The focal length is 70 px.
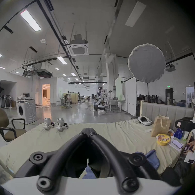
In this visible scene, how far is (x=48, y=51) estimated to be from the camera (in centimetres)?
451.0

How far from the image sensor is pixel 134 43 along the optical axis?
414.7 cm

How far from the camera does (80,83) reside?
7635 millimetres

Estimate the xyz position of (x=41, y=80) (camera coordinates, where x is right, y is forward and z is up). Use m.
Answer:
(-5.999, 6.015, 1.931)

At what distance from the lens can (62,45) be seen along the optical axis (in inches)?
106.21

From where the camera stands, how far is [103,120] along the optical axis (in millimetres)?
2918

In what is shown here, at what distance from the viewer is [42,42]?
176.4 cm

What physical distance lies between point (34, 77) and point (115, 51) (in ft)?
27.393

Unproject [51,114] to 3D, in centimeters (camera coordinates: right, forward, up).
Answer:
(-243.9, 327.9, -95.4)

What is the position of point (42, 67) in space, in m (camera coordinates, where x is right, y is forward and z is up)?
(-5.532, 5.498, 3.134)

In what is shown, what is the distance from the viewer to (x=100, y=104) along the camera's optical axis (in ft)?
16.049

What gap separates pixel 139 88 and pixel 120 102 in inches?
175.80

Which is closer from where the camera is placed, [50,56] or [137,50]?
[137,50]

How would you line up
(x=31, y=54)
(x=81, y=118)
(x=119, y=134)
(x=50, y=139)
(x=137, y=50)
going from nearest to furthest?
1. (x=50, y=139)
2. (x=119, y=134)
3. (x=137, y=50)
4. (x=81, y=118)
5. (x=31, y=54)

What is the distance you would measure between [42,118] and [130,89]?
14.305 feet

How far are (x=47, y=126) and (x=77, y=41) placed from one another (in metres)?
3.565

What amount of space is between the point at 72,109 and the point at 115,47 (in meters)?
6.156

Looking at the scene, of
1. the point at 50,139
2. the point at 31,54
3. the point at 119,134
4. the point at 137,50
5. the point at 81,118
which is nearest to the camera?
the point at 50,139

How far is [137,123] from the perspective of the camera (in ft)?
3.746

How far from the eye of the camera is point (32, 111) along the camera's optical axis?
1.774m

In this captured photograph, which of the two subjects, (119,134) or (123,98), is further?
(123,98)

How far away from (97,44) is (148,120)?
6.157m

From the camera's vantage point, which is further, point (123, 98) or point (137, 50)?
point (123, 98)
